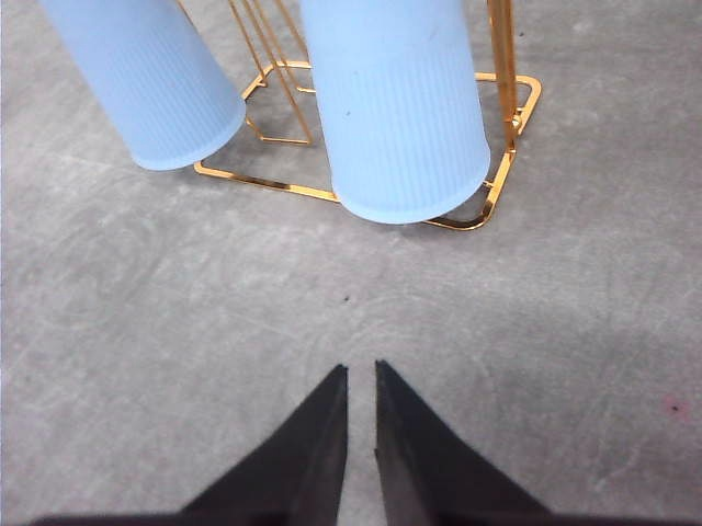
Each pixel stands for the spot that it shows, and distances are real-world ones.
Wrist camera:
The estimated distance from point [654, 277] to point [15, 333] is 38 cm.
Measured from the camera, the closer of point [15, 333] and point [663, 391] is point [663, 391].
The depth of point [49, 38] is 59 cm.
